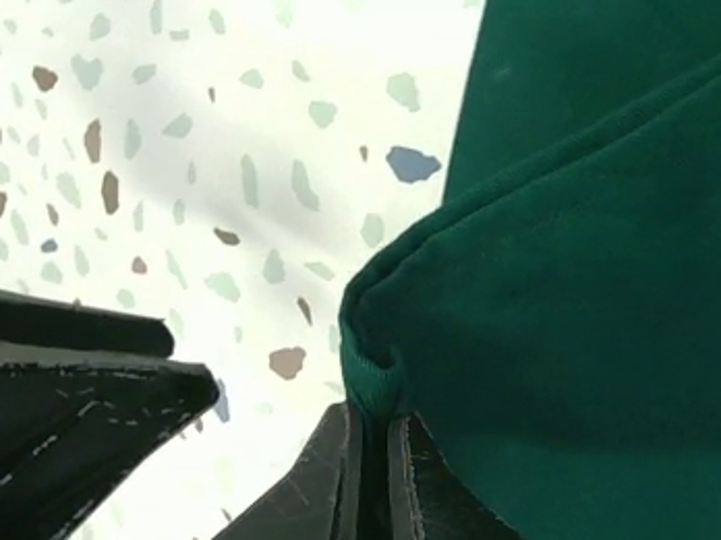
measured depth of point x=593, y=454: 19 cm
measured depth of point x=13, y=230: 43 cm
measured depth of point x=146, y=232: 35 cm
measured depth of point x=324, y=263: 29 cm
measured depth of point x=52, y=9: 35 cm
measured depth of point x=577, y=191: 18 cm
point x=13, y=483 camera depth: 20 cm
